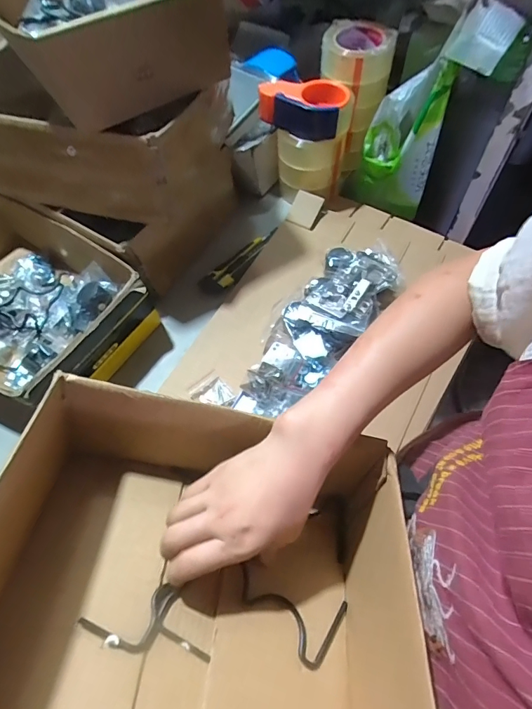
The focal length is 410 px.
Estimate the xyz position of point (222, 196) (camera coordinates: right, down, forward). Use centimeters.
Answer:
(-7.5, -27.4, 70.9)

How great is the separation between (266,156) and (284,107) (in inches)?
3.82

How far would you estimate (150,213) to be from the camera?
56.1 centimetres

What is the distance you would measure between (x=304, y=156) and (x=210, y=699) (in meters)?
0.71

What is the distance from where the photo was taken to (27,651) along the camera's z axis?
0.32m

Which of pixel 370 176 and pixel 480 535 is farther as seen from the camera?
pixel 370 176

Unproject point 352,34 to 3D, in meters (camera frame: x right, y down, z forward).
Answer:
(0.157, -0.581, 0.738)

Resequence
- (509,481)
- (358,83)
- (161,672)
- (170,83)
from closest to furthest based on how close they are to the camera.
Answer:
1. (509,481)
2. (161,672)
3. (170,83)
4. (358,83)

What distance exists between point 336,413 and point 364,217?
52.2 cm

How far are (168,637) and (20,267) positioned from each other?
0.60 meters

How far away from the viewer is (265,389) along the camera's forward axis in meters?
0.51

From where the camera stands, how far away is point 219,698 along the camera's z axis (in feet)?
1.02

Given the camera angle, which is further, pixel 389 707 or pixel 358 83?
pixel 358 83

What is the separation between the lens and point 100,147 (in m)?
0.49

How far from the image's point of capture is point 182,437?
39.3 cm

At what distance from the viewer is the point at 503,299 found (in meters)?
0.29

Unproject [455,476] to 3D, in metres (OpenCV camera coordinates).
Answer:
(0.137, 0.088, 0.294)

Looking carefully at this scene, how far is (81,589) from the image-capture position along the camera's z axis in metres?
0.35

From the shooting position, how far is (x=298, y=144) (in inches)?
26.73

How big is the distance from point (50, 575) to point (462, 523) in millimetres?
335

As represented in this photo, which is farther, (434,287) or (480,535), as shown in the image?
(434,287)

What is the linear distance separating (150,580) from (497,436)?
1.002ft

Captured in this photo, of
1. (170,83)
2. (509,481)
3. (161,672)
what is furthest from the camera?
(170,83)
